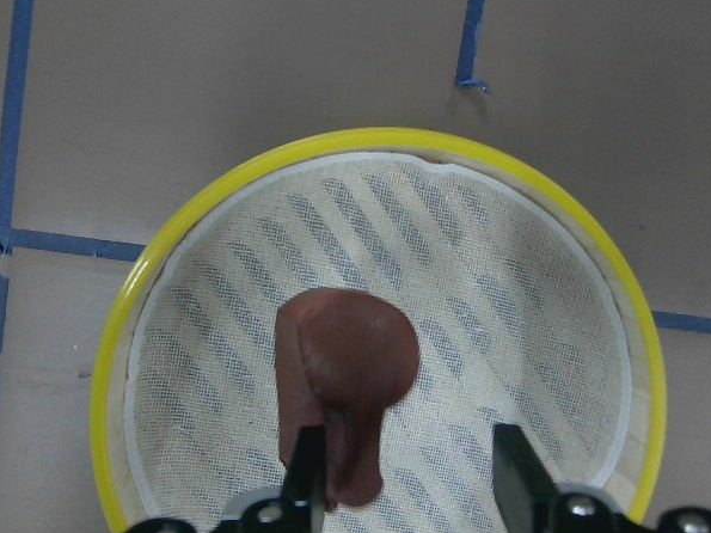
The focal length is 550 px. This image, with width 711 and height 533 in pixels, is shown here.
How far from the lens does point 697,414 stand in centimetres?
35.2

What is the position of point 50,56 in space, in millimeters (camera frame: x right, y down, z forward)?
(-166, -114, 302)

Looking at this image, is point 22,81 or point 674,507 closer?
point 22,81

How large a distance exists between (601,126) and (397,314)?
0.230 m

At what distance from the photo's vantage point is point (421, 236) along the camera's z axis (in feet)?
0.782

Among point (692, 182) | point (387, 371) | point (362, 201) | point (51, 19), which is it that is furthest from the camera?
point (692, 182)

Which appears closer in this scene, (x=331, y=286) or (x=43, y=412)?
(x=331, y=286)

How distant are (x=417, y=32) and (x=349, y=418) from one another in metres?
0.240

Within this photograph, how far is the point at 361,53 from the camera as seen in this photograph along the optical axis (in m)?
0.315

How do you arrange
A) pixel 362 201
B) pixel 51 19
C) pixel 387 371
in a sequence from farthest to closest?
1. pixel 51 19
2. pixel 362 201
3. pixel 387 371

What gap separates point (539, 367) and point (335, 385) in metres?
0.128

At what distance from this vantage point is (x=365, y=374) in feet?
0.519

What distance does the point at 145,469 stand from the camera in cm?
23.9

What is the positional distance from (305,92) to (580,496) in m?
0.259

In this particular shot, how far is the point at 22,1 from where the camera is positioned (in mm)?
299

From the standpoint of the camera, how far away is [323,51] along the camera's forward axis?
1.028 ft

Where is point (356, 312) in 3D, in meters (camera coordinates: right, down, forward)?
(0.000, 0.014, 0.168)

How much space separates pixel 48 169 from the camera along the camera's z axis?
307 millimetres

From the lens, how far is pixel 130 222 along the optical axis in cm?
31.3

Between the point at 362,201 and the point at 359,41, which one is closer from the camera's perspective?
the point at 362,201

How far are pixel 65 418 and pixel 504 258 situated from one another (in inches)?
10.26

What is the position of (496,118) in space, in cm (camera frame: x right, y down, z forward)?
(8.3, -8.7, 32.5)

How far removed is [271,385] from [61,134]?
0.615ft
